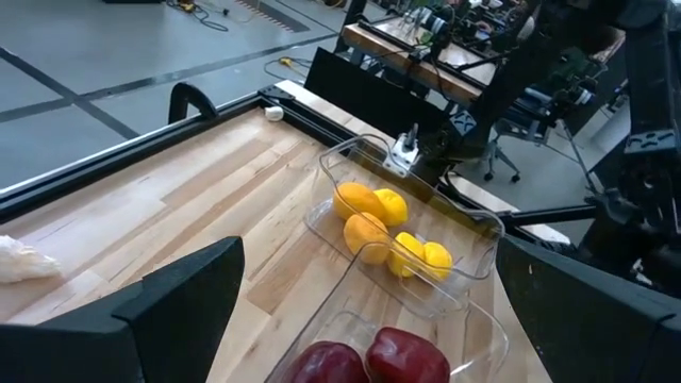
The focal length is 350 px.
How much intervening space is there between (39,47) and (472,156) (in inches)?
104.56

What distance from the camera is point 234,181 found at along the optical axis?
20.24 inches

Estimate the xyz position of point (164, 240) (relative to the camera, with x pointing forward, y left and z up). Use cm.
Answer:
(39.7, 20.6, -5.4)

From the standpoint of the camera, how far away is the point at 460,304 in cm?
49.6

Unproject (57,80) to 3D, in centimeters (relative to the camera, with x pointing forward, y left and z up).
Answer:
(190.6, 159.1, 63.9)

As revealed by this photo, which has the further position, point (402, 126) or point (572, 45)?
point (402, 126)

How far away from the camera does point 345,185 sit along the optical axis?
1.723 ft

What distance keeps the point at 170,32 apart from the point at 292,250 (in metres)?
3.115

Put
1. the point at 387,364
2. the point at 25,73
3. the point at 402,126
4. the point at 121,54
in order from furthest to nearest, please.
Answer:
the point at 121,54, the point at 25,73, the point at 402,126, the point at 387,364

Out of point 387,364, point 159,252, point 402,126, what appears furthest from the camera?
point 402,126

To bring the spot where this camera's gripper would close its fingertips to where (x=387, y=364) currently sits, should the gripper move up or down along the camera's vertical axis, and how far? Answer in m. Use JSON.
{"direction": "down", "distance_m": 0.145}

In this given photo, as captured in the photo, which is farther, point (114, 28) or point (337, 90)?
point (114, 28)

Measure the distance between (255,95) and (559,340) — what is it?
0.699 metres

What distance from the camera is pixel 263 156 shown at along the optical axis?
58.5 centimetres

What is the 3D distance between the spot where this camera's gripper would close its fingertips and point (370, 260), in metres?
0.368

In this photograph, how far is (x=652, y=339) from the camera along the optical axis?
59 millimetres

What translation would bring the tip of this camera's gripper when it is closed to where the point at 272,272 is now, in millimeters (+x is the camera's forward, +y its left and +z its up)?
(310, 95, -76)

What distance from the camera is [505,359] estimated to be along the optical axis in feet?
1.484

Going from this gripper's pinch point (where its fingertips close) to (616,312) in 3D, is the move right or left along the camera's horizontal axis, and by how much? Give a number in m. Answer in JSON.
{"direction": "right", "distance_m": 0.043}

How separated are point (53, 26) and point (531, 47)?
9.818ft

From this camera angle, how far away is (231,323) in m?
0.354

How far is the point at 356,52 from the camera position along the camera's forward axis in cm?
161.2

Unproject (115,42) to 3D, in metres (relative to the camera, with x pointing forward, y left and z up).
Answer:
(2.429, 1.618, 1.086)

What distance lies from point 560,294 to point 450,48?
1.913m

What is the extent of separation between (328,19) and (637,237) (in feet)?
17.146

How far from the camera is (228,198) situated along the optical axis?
0.483m
